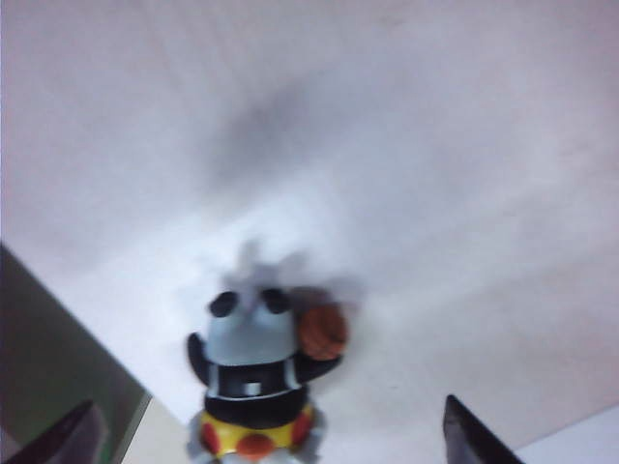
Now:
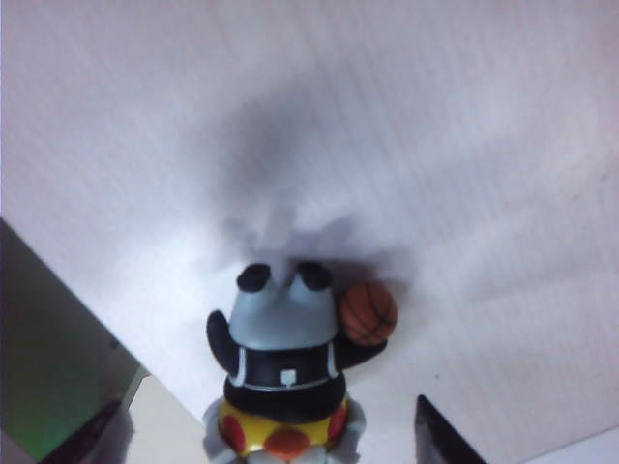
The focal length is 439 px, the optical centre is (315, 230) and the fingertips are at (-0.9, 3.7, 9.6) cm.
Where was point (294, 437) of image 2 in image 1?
[261, 441]
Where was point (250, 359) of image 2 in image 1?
[221, 374]
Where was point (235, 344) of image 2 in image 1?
[209, 361]
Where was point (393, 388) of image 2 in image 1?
[356, 397]
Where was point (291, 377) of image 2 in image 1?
[256, 389]
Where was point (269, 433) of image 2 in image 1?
[240, 438]
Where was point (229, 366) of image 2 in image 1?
[206, 381]
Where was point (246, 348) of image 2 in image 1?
[218, 365]
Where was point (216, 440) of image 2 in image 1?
[197, 444]
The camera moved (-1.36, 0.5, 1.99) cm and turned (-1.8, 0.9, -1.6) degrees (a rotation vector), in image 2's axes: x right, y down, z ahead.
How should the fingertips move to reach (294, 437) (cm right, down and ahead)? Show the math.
Same point in image 1: (261, 441)
Lens distortion: small
With the camera's turn undone = (261, 441) rotated by (1.8, -0.9, 1.6) degrees = (249, 423)
Parallax in x = 249 - 294 = -45 px
Pixels from centre = 249 - 315 = -66 px
Depth = (focal length · move right - pixels from centre · move ahead) / parallax = (439 · (-1.36) - (-66) · 1.99) / (-45) = (-597.04 - (-131.34)) / (-45) = -465.7 / (-45) = 10.3 cm
Right of the camera = (x - centre x) · depth / focal length = (294 - 315) · 10.3 / 439 = -0.5 cm
Down from the camera = (y - centre y) · depth / focal length = (437 - 230) · 10.3 / 439 = 4.9 cm
Offset = (right, down, depth) - fingertips = (-0.5, 4.9, 10.3) - (-0.9, 3.7, 9.6) = (0.4, 1.2, 0.7) cm
Is that point where the fingertips would close? maybe
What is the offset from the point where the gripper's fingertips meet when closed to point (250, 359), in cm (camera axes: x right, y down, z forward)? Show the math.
Same point in image 1: (221, 374)
Lens distortion: small
With the camera's turn undone = (221, 374) rotated by (1.8, -0.9, 1.6) degrees = (211, 357)
Parallax in x = 211 - 250 = -39 px
Pixels from centre = 211 - 315 = -104 px
Depth = (focal length · move right - pixels from centre · move ahead) / parallax = (439 · (-1.36) - (-104) · 1.99) / (-39) = (-597.04 - (-206.96)) / (-39) = -390.08 / (-39) = 10.0 cm
Right of the camera = (x - centre x) · depth / focal length = (250 - 315) · 10.0 / 439 = -1.5 cm
Down from the camera = (y - centre y) · depth / focal length = (359 - 230) · 10.0 / 439 = 2.9 cm
Offset = (right, down, depth) - fingertips = (-1.5, 2.9, 10.0) - (-0.9, 3.7, 9.6) = (-0.6, -0.8, 0.4) cm
Is that point where the fingertips would close? maybe
